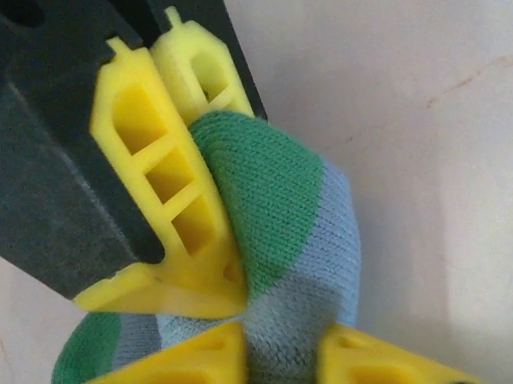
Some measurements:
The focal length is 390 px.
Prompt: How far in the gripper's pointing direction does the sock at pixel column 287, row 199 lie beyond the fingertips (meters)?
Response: Roughly 0.006 meters.

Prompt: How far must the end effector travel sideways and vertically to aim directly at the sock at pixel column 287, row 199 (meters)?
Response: Right 0.001 meters / up 0.036 meters.

